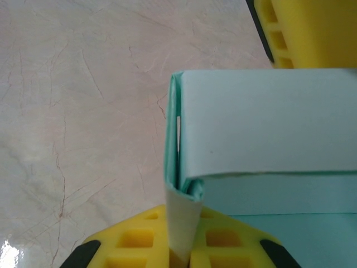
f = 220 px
* **vertical error from the gripper axis to the paper box located at (262, 117), wrist view (mm; use signs: + is up):** +53
* **the paper box located at (262, 117) sideways distance from gripper (mm; use signs: + is right):** +19
